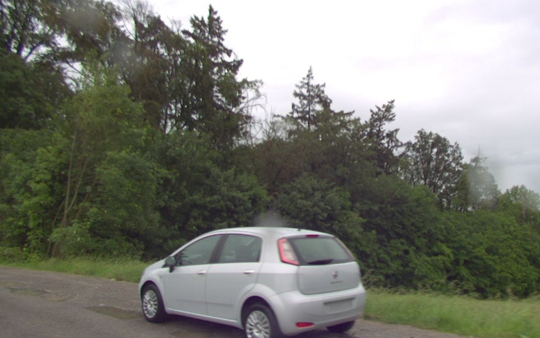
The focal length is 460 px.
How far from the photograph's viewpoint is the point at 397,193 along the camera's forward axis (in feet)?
167

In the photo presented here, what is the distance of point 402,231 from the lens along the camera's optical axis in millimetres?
49871

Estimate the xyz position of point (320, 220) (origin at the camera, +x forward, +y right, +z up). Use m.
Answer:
(42.01, 4.70, -4.60)

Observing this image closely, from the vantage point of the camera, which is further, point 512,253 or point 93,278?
point 512,253

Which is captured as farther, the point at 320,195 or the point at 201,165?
the point at 320,195

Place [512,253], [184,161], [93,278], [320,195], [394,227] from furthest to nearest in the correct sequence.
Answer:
[512,253] > [394,227] > [320,195] > [184,161] > [93,278]

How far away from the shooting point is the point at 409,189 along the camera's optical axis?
5298 centimetres

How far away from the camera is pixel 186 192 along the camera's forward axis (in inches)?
1305

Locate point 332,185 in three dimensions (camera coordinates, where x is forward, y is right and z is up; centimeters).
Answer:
(4518, 624, -157)

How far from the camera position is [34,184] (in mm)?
24472

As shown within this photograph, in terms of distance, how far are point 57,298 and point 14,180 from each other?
647 centimetres

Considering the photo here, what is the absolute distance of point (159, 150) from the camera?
3295 centimetres

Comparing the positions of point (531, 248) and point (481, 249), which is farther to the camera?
point (531, 248)

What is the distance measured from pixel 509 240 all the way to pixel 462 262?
1511 cm

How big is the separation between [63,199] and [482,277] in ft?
173

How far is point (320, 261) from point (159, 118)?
1799 inches

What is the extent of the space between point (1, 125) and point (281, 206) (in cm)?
2223

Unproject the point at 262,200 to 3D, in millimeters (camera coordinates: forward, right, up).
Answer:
(36972, -553, -2446)

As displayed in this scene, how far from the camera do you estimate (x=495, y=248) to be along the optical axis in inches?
2499

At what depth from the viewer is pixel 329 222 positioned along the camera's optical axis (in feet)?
141

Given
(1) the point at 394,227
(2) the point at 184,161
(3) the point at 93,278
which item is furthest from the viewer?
(1) the point at 394,227

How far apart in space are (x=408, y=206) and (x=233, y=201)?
23979 millimetres

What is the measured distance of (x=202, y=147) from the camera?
35.1 meters
